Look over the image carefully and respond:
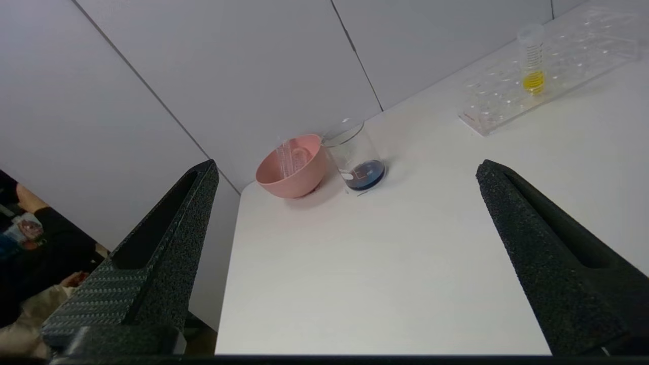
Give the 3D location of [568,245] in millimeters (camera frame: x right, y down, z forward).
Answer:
(61, 16, 80)

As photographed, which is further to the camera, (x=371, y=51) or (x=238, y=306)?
(x=371, y=51)

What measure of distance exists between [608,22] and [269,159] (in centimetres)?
65.4

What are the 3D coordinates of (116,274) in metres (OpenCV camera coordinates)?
(-0.045, 0.021, 0.072)

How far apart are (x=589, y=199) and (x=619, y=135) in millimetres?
110

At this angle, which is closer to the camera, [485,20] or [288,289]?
[288,289]

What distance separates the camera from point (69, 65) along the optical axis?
610 millimetres

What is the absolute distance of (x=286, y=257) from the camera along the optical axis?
53.0cm

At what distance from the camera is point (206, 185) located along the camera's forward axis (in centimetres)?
10.9

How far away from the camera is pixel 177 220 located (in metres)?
0.088

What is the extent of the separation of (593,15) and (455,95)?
0.276 meters

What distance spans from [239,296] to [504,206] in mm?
488

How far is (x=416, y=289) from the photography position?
0.380 metres

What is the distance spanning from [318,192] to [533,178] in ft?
1.127

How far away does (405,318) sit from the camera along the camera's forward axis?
0.361 meters

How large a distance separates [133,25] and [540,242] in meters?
0.710

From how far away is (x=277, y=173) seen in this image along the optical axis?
682 mm

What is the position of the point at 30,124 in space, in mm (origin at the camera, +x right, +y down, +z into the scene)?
(-593, -113, 660)

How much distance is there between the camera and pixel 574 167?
39.3 centimetres

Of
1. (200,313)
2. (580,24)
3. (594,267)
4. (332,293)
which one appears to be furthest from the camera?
(200,313)

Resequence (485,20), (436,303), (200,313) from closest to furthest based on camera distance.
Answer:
1. (436,303)
2. (485,20)
3. (200,313)

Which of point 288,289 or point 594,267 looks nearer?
point 594,267

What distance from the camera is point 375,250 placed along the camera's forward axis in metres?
0.451
